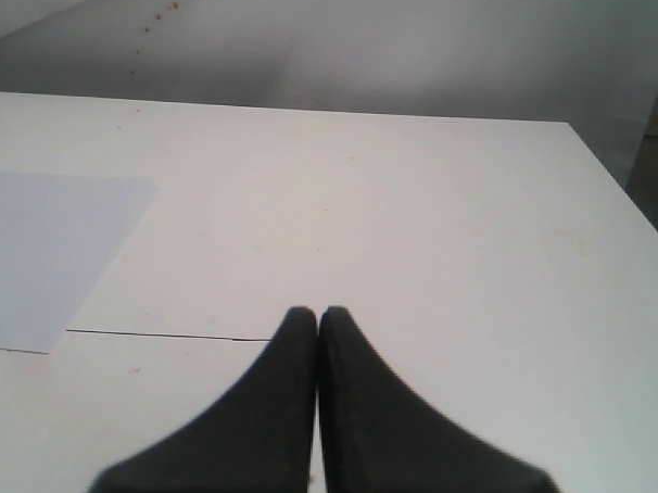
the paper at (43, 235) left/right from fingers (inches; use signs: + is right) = -8.4
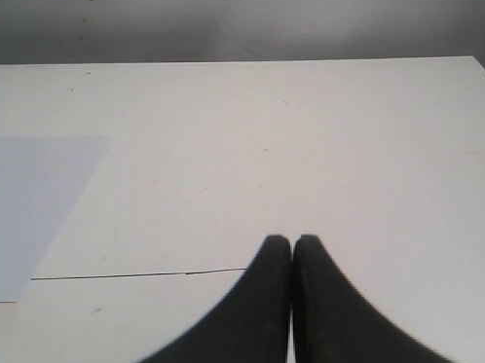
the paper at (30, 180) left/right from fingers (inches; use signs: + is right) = -9.0
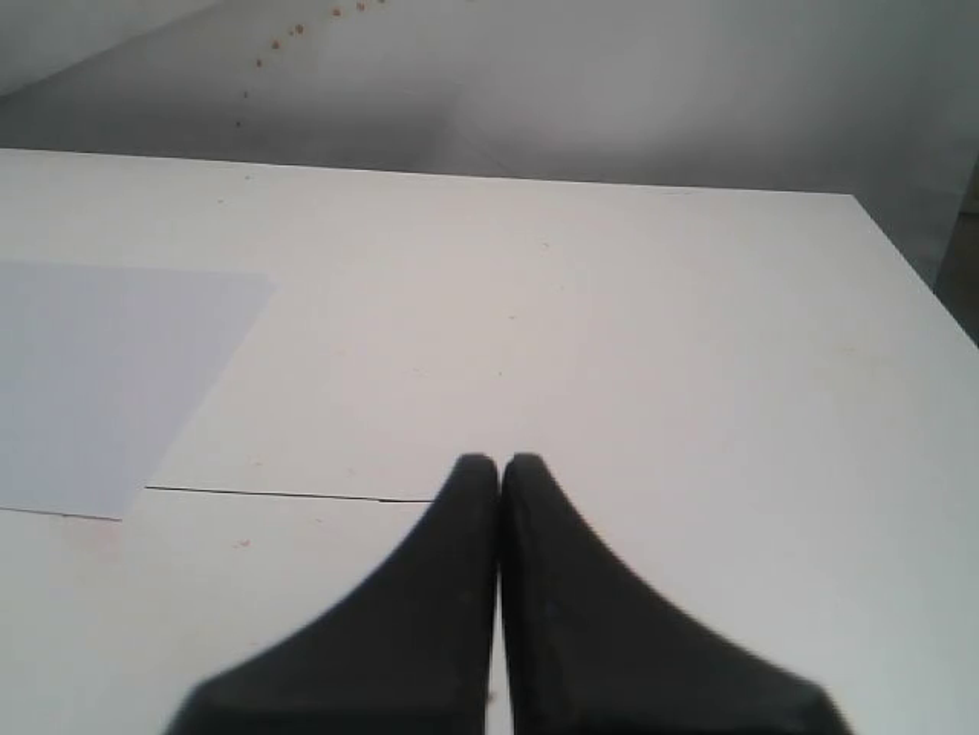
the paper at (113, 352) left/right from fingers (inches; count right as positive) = -8.4
